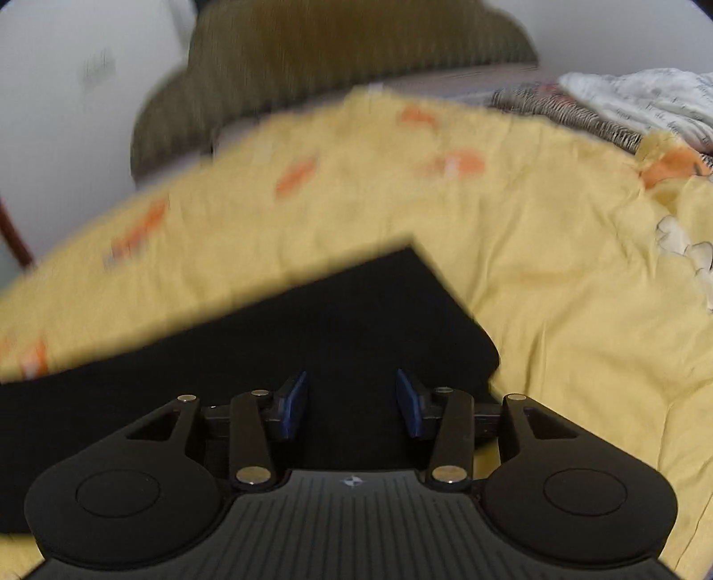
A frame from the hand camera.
point x=590, y=345 range from camera = 5.6 in
3D distance between point x=149, y=259 and point x=535, y=308 = 14.4 in
point x=535, y=308 range from camera = 6.6 in
